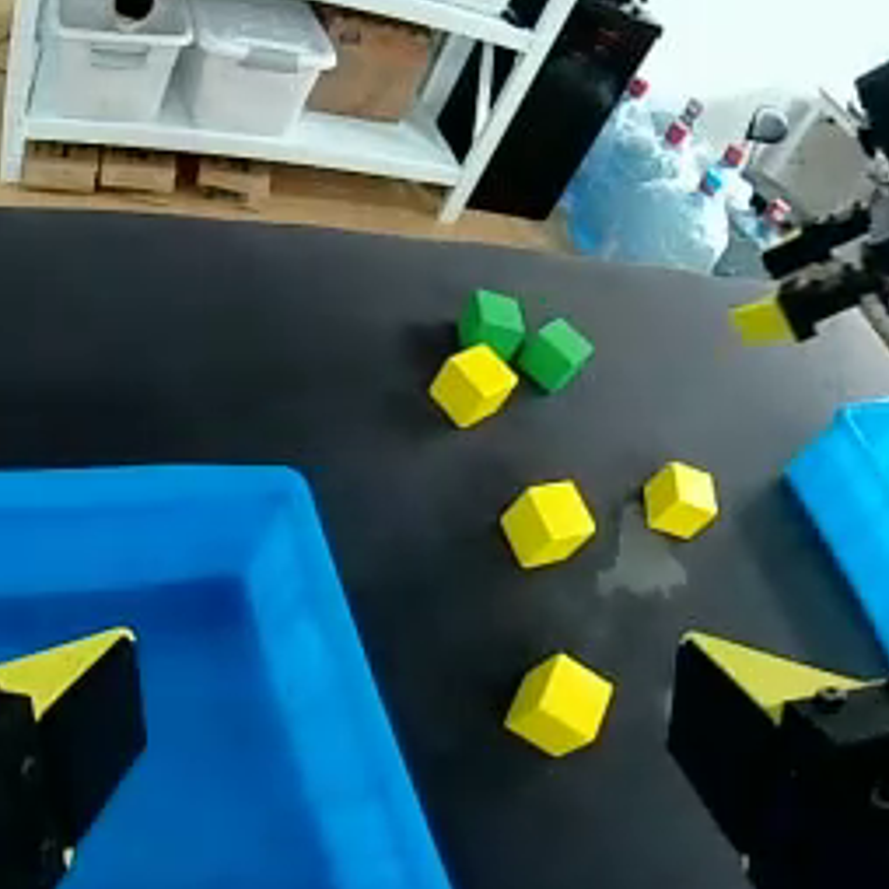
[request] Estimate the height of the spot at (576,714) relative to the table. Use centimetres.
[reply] ~2.8 centimetres.
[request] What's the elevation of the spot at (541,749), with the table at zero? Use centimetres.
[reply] ~0.0 centimetres.
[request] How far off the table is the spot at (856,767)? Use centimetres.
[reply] ~22.6 centimetres.
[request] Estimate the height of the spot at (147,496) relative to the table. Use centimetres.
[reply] ~6.5 centimetres.
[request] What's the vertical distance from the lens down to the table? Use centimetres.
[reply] ~27.9 centimetres.
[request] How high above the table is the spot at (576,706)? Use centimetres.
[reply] ~2.8 centimetres.
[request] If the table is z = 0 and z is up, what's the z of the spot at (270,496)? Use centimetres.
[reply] ~6.2 centimetres.
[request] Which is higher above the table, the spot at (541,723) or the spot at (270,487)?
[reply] The spot at (270,487).
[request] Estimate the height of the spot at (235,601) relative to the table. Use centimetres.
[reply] ~0.0 centimetres.
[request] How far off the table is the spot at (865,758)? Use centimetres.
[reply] ~22.7 centimetres.
